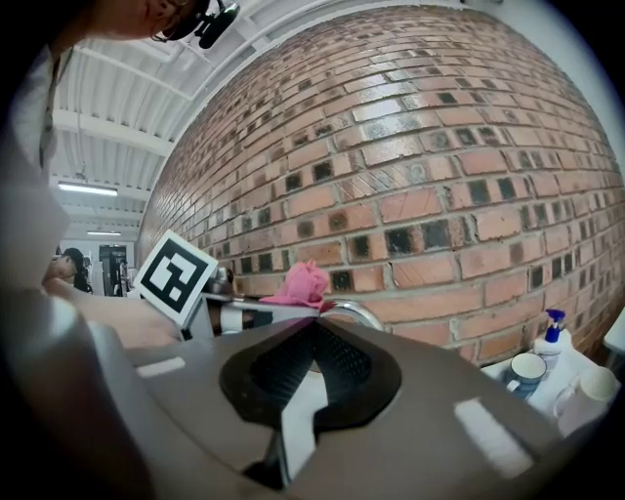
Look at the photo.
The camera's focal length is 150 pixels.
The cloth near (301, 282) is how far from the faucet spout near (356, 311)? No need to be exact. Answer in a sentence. In the real scene, the faucet spout near (356, 311) and the cloth near (301, 282) are separated by 4 inches, point to point.
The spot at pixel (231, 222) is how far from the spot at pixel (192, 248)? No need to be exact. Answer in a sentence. In the real scene, the spot at pixel (192, 248) and the spot at pixel (231, 222) are separated by 15 inches, point to point.
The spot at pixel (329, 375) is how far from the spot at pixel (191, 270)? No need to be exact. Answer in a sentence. In the real scene, the spot at pixel (191, 270) and the spot at pixel (329, 375) are separated by 5 inches, point to point.
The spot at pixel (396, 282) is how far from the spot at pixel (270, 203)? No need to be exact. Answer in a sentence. In the real scene, the spot at pixel (270, 203) and the spot at pixel (396, 282) are separated by 14 inches, point to point.
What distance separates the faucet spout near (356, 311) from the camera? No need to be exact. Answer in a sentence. The faucet spout near (356, 311) lies at roughly 7 inches from the camera.
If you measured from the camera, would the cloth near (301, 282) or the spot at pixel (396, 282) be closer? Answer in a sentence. In this photo, of the cloth near (301, 282) and the spot at pixel (396, 282), the one closer to the camera is the cloth near (301, 282).
